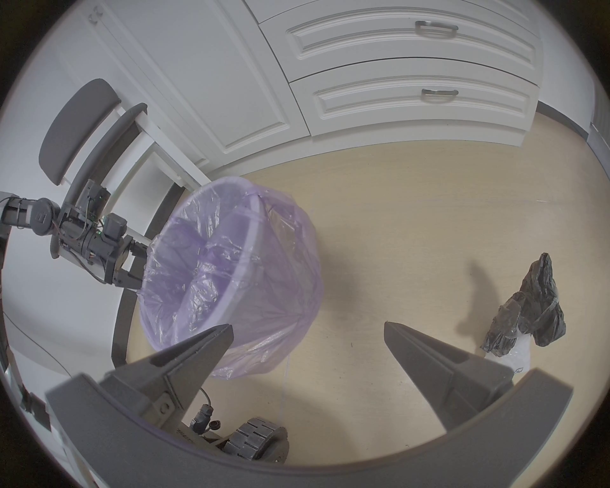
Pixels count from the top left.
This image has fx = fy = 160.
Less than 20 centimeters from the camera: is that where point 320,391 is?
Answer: no
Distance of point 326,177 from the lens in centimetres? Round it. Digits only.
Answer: 49
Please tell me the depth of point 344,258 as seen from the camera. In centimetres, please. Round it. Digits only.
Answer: 35
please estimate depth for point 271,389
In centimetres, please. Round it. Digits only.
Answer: 27
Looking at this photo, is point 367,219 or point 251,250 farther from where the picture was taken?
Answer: point 367,219
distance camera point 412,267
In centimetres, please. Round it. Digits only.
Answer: 28
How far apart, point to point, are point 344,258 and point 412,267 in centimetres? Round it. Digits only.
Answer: 14
